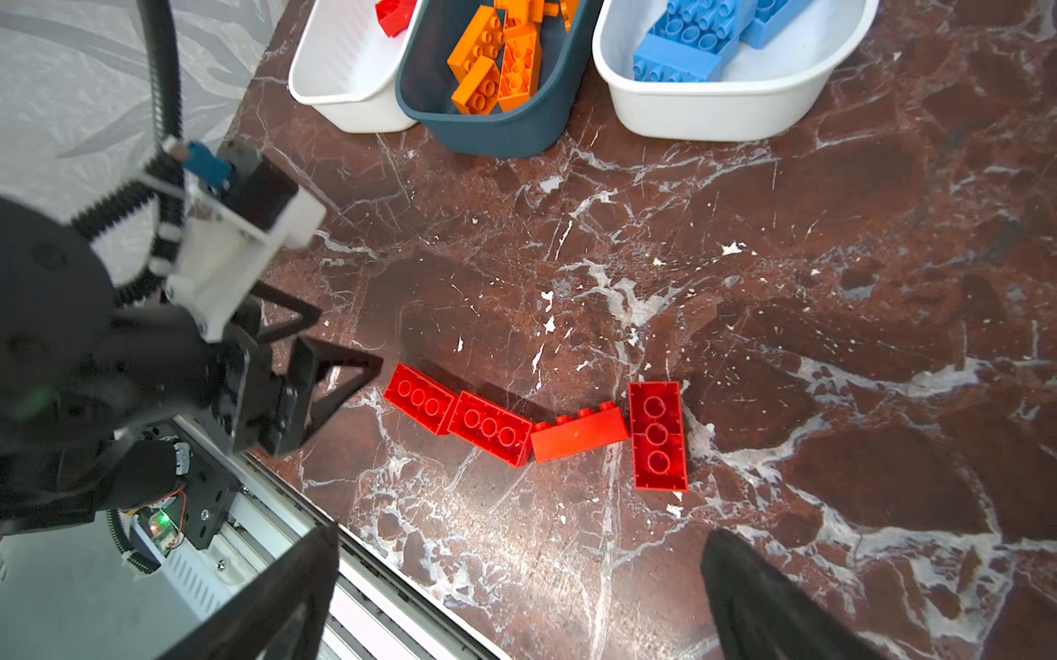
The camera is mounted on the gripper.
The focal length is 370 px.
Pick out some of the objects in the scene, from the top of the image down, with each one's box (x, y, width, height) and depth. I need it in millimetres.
white plastic bin: [593, 0, 286, 141], 226 mm
dark blue plastic bin: [396, 0, 206, 158], 368 mm
white plastic bin: [288, 0, 135, 133], 461 mm
orange toy brick: [447, 6, 57, 76], 366 mm
orange toy brick: [498, 31, 44, 81], 349 mm
blue toy brick: [634, 34, 89, 48], 288 mm
orange toy brick: [451, 57, 49, 58], 359 mm
red toy brick: [383, 364, 73, 71], 312 mm
red toy brick: [629, 382, 60, 109], 243 mm
red toy brick: [448, 391, 85, 77], 278 mm
red toy brick: [531, 402, 97, 61], 245 mm

